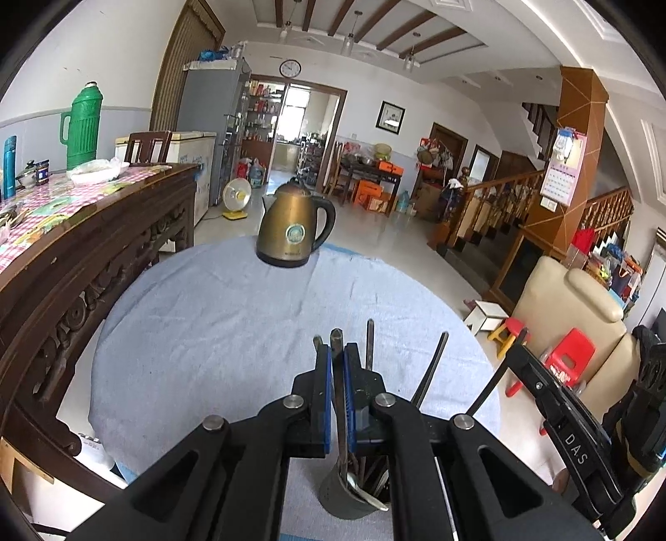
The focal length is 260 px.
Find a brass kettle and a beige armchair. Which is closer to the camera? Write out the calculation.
Brass kettle: pixel (285, 241), depth ≈ 64.4 cm
Beige armchair: pixel (544, 297), depth ≈ 148.6 cm
Comparison: 64.4 < 148.6
Answer: brass kettle
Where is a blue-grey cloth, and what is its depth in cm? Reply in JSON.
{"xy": [213, 329], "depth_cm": 43.3}
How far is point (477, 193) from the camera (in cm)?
282.1
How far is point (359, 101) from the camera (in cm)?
377.4
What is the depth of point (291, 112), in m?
3.825
